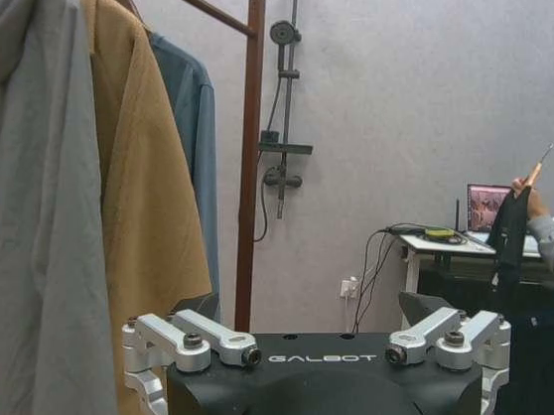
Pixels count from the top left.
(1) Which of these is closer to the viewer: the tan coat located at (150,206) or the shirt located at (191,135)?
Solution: tan coat
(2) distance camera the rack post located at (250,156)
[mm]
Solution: 1169
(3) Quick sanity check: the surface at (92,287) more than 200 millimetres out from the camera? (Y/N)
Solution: Y
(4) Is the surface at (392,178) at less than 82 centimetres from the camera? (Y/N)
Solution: N
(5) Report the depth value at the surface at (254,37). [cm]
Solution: 113.1
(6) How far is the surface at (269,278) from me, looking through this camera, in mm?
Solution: 2132
